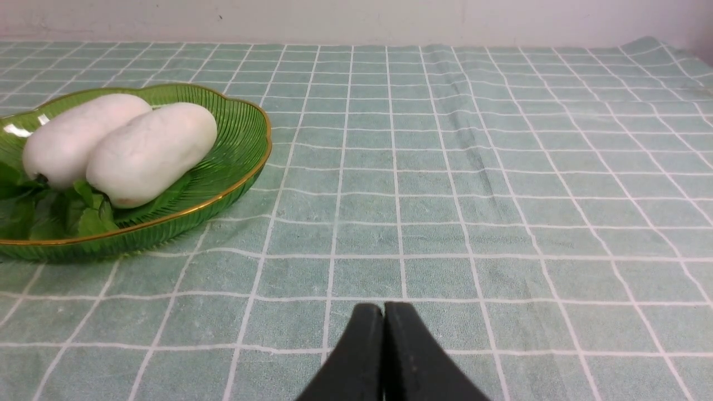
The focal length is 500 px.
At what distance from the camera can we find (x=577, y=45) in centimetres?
74.9

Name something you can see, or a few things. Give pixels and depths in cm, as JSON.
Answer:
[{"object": "green plate", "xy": [234, 138], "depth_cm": 46.1}]

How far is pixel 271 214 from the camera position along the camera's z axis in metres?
0.393

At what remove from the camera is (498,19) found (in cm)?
72.6

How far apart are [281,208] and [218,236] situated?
5.6 centimetres

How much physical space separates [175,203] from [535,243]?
0.279 meters

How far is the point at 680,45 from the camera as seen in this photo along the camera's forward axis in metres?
0.746

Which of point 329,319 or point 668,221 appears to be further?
point 668,221

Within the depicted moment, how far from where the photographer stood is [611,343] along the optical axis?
11.53 inches

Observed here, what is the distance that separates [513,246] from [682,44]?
0.590 metres

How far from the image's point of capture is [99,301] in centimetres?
31.6

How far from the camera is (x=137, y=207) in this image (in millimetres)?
393

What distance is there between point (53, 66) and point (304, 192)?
46.5 cm

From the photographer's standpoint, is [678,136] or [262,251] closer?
[262,251]

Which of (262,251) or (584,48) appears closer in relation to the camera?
(262,251)

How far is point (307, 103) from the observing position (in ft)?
1.887

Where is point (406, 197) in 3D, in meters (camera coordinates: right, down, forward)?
(0.032, -0.010, 0.417)

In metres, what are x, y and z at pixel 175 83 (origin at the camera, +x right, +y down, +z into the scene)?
(-0.185, -0.122, 0.490)
